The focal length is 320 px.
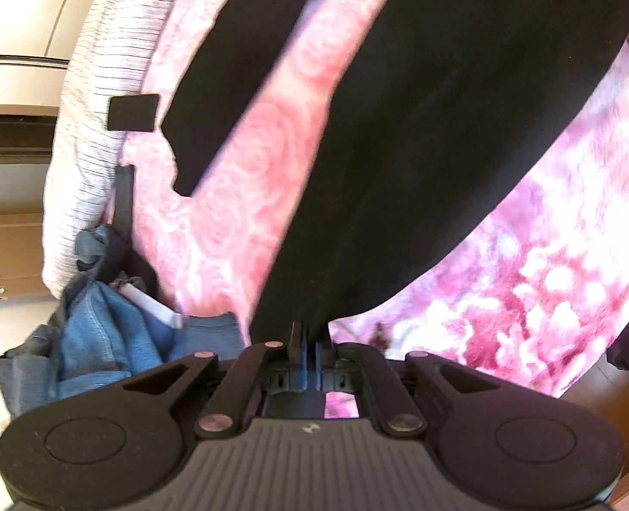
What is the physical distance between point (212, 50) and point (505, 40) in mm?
370

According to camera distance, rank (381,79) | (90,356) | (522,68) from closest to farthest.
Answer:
(522,68) → (381,79) → (90,356)

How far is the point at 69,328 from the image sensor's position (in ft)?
1.061

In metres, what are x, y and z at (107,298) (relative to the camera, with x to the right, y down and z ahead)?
(-0.259, 0.053, 0.340)

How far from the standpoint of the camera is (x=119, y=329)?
337 millimetres

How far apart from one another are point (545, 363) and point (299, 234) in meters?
0.226

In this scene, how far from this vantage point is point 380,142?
0.226 meters

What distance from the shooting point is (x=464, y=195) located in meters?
0.194

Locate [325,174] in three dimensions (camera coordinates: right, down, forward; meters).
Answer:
(0.009, -0.067, 0.263)

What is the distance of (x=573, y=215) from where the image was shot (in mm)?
151

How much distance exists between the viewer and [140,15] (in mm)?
438

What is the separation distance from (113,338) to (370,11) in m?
0.439

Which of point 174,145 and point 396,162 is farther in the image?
point 174,145

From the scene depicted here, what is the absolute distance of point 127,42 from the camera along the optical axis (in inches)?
18.10

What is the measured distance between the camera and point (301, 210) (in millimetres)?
282

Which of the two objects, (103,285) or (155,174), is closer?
(103,285)

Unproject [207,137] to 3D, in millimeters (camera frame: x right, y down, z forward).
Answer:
(-139, -153, 381)

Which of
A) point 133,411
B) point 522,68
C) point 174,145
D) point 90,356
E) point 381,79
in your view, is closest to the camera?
point 133,411

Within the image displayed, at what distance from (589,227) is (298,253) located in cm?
23.4

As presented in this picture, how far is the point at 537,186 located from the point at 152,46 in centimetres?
68.5

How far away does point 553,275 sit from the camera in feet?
0.538

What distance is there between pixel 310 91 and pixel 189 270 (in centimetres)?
28.6

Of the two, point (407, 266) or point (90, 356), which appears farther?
point (90, 356)
